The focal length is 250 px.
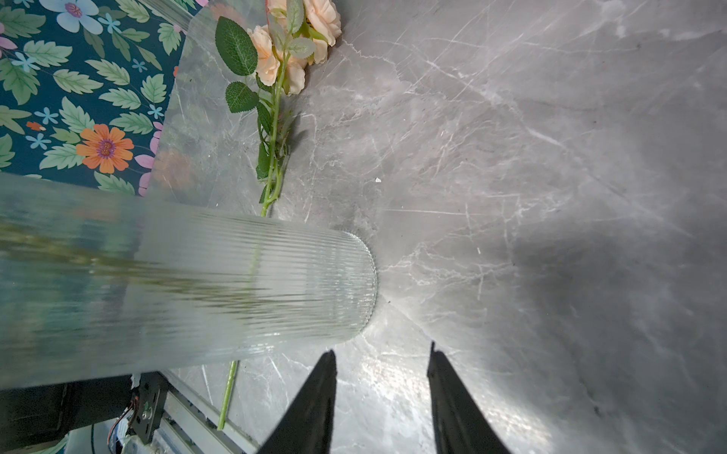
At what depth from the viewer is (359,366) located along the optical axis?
0.640ft

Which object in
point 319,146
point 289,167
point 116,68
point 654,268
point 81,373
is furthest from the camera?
point 116,68

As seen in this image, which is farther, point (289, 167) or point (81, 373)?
point (289, 167)

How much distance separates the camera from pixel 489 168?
17.0cm

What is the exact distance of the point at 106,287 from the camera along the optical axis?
0.10 meters

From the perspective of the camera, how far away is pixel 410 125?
21.3 cm

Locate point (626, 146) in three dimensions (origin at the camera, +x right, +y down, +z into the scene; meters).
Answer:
(0.130, -0.036, 0.134)

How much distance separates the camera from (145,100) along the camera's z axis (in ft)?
2.12

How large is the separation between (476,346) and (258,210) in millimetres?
276

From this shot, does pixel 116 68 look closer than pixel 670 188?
No

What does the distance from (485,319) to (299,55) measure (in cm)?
29.1

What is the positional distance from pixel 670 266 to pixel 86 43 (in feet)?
3.25

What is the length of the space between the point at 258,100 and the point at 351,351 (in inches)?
9.76

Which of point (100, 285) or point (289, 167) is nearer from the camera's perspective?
point (100, 285)

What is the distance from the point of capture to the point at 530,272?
0.15 metres

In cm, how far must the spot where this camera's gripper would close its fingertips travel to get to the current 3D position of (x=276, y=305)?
7.6

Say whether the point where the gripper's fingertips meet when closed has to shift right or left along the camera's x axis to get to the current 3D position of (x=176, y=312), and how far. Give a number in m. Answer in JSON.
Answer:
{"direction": "left", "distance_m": 0.089}

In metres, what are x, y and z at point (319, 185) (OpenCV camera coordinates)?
(-0.061, -0.032, 0.260)

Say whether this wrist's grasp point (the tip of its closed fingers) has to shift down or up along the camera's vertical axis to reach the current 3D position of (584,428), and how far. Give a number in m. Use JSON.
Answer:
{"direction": "down", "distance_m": 0.044}

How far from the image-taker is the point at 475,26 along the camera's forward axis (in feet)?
0.65

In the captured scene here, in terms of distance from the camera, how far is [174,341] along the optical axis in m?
0.11

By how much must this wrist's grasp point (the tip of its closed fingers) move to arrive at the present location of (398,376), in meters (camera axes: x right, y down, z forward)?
(0.014, 0.052, 0.082)

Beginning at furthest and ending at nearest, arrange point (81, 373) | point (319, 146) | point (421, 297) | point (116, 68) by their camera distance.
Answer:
point (116, 68), point (319, 146), point (421, 297), point (81, 373)

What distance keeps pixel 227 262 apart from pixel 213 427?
26.7 centimetres

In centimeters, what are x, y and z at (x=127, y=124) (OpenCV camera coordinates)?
(-61.7, -21.7, 62.1)

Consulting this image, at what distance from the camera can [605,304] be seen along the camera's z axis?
0.414ft

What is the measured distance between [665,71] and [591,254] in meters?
0.10
